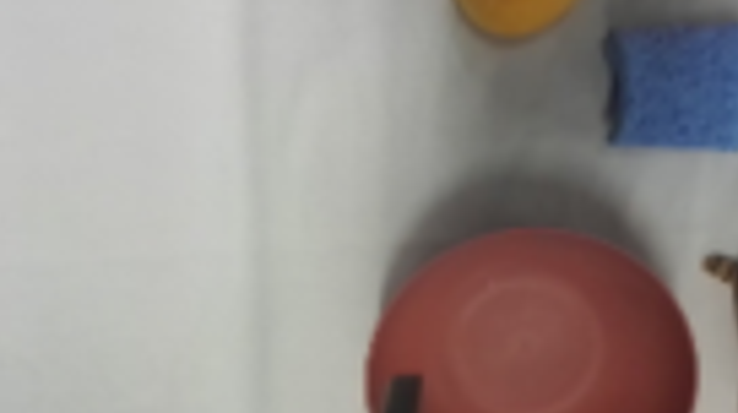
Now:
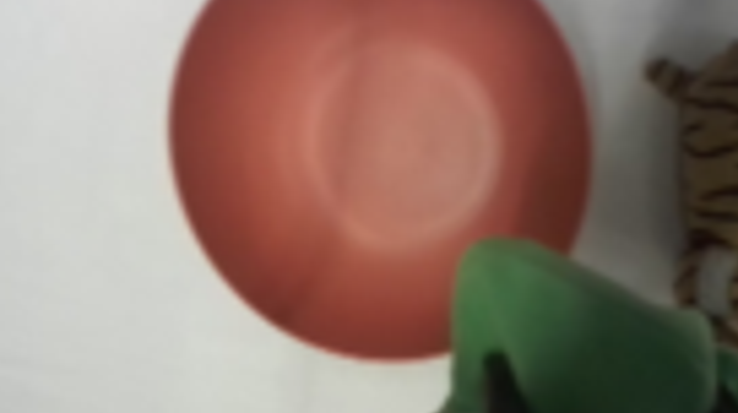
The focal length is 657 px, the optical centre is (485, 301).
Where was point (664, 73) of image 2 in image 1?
[721, 267]
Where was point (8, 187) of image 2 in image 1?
out of view
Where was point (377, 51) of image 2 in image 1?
[496, 283]
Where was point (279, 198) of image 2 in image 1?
[432, 405]
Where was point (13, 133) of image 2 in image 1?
[189, 381]
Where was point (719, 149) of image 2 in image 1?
out of view
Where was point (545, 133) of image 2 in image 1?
[642, 332]
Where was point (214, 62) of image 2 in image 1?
[391, 332]
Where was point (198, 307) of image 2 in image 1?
out of view
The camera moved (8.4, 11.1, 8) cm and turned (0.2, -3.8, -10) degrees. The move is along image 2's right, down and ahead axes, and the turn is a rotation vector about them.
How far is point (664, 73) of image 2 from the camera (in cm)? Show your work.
Match in image 1: (721, 267)
Lens distortion: small
Corrected for the turn = (721, 267) rotated by (-0.2, 3.8, 10) degrees = (773, 315)
Shift in y = 315 − 73 = 242 px
Pixels from centre = 315 − 301 = 14 px
Depth = (focal length × move down − pixels from centre × move ahead) / shift = (657 × 11.1 − 14 × 8) / 242 = (7292.7 − 112) / 242 = 7180.7 / 242 = 29.7 cm
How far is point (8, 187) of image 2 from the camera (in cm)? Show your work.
Match in image 1: out of view, so can't triangulate
Depth ≈ 35.5 cm
